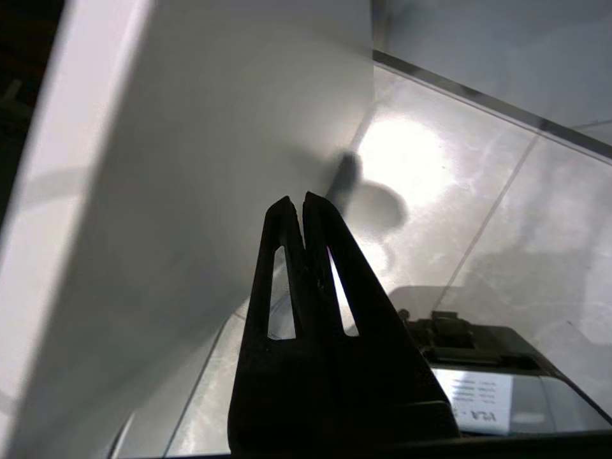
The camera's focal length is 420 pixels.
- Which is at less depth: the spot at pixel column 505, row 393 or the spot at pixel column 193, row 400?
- Going with the spot at pixel column 505, row 393.
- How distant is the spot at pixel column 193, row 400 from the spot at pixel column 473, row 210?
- Just about 73.5 cm.
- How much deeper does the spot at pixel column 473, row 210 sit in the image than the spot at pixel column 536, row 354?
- Depth difference is 14.9 cm.
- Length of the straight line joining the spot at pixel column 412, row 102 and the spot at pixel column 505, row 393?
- 53.5 cm
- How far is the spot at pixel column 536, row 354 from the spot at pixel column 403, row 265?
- Close to 28.8 cm.
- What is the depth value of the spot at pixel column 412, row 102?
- Somewhere near 83.0 cm.
